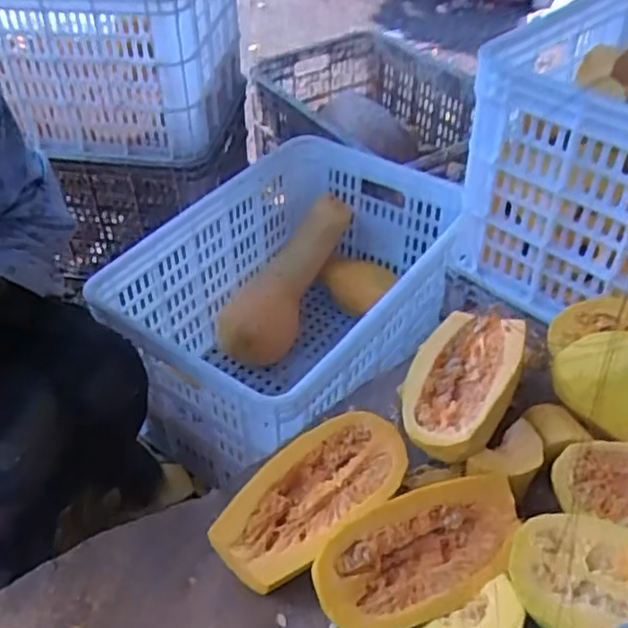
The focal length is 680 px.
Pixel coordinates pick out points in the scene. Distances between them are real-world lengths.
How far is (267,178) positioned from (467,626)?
84.2 cm

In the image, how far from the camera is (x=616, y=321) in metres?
0.731

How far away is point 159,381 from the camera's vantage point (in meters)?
0.910

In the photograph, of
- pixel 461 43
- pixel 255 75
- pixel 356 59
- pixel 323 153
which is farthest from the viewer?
pixel 461 43

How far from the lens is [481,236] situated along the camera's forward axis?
89.7cm

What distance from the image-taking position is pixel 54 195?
78.9 centimetres

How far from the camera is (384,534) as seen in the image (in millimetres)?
572

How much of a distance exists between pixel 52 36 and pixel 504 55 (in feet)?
2.079

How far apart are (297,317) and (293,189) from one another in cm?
23.7

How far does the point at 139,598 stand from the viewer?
23.34 inches

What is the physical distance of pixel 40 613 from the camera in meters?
0.575

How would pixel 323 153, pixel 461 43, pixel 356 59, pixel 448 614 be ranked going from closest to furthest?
pixel 448 614 < pixel 323 153 < pixel 356 59 < pixel 461 43

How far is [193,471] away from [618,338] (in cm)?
62.2

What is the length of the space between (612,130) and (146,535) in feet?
1.982

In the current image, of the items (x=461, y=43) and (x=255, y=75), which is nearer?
(x=255, y=75)

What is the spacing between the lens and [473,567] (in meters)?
0.582

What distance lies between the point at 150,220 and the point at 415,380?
2.412 ft

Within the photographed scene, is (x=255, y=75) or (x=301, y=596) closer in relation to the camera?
(x=301, y=596)

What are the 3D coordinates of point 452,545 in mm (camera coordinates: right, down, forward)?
(117, 197, 594)

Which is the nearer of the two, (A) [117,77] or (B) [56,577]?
(B) [56,577]

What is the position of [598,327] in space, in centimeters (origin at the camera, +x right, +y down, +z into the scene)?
(29.8, 1.4, 73.4)

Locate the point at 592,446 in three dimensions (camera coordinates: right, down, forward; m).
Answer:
(0.251, 0.120, 0.633)

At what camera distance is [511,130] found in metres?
0.785
